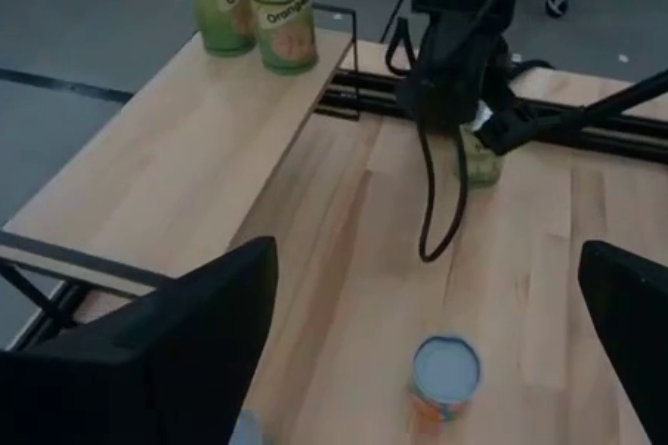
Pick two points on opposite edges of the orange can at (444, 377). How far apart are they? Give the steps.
Real span ≈ 6.1 cm
Edges: (413, 377), (481, 377)
Apparent span = 481 - 413 = 68 px
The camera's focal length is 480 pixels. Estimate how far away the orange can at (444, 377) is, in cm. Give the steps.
Depth = focal length * real span / apparent span = 480 * 6.1 / 68 = 43.1 cm
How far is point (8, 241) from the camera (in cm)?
36.9
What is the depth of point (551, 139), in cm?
70.5
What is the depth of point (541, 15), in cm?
256.3
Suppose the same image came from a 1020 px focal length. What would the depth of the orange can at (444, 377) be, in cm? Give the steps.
Depth = focal length * real span / apparent span = 1020 * 6.1 / 68 = 91.5 cm
